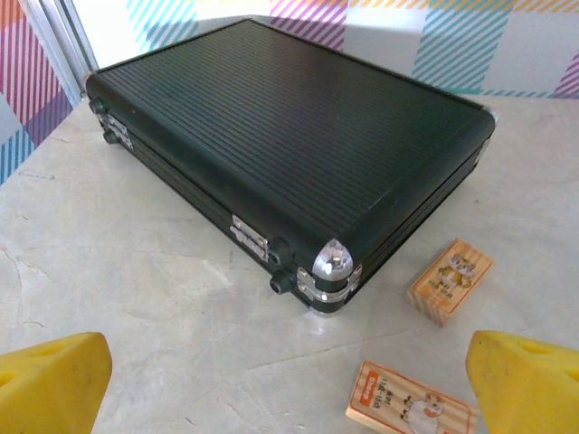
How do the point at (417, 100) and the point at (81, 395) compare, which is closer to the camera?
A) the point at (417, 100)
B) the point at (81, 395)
B) the point at (81, 395)
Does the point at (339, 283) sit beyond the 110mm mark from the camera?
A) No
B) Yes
B) Yes
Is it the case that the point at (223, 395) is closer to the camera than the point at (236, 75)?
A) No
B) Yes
B) Yes
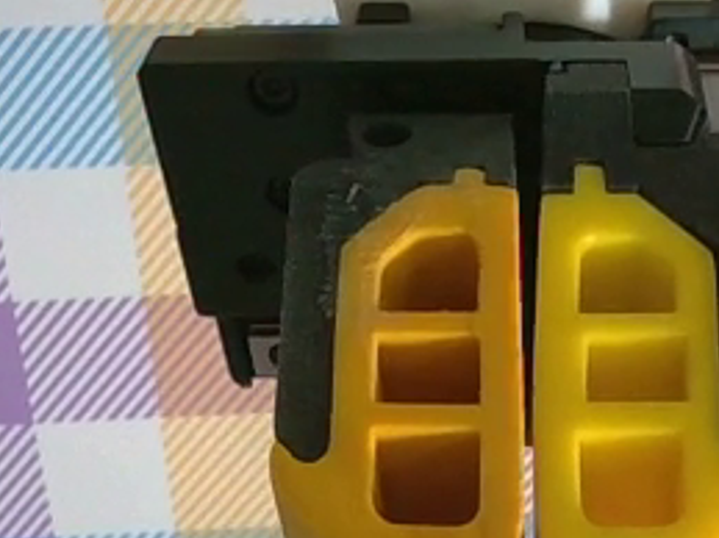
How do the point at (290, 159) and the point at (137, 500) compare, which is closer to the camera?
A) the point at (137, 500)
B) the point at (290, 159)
B) the point at (290, 159)
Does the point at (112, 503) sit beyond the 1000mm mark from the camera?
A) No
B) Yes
A) No
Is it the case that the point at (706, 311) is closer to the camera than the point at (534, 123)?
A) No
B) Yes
B) Yes
